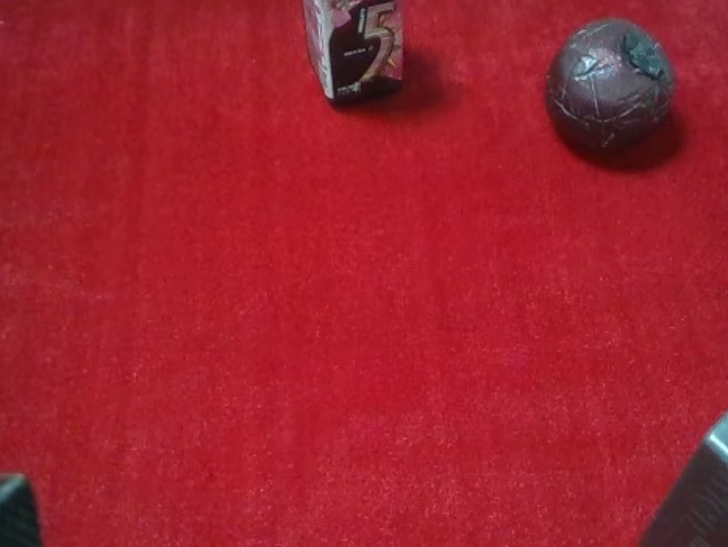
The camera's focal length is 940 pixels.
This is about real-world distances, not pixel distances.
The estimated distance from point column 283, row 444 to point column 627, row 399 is 14.6 centimeters.
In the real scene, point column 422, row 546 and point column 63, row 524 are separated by 14.1 centimeters, point to point.
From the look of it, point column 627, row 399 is 39.7 centimeters from the camera.
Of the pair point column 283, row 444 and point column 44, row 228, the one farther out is point column 44, row 228.
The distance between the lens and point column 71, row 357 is 41.6 centimeters.
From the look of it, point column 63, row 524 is 37.4 centimeters from the camera.
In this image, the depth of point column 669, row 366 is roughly 40.5 centimeters.
